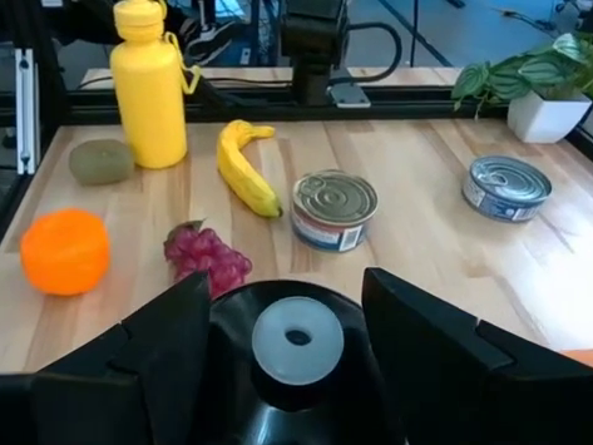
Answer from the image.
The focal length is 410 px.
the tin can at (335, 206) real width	7.8 centimeters
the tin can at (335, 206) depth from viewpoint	39.9 centimeters
